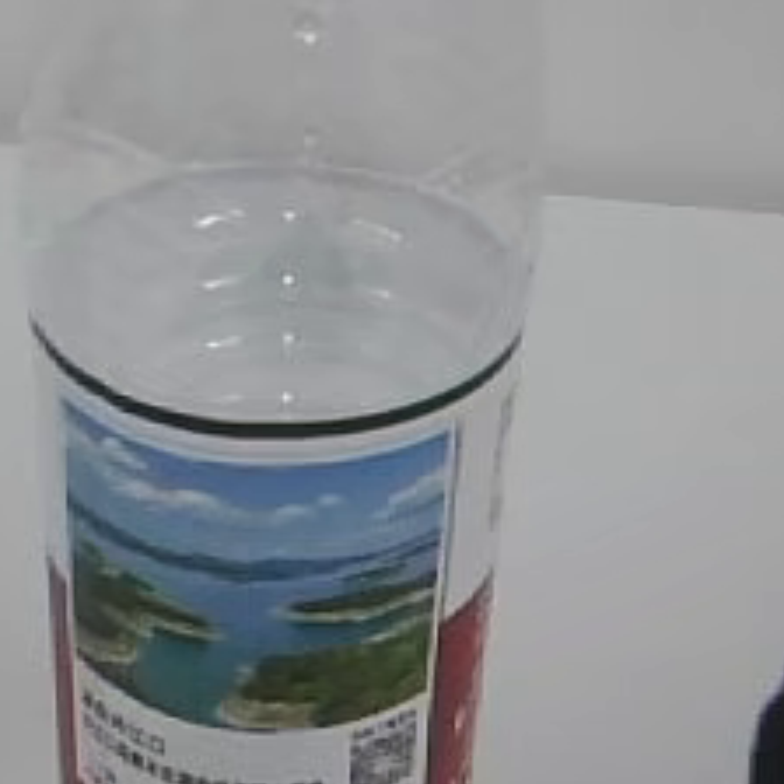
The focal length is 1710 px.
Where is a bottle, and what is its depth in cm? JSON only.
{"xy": [285, 124], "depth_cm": 18.8}
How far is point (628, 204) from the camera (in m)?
0.516
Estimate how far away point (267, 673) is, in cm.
21.4
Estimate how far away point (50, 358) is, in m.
0.207
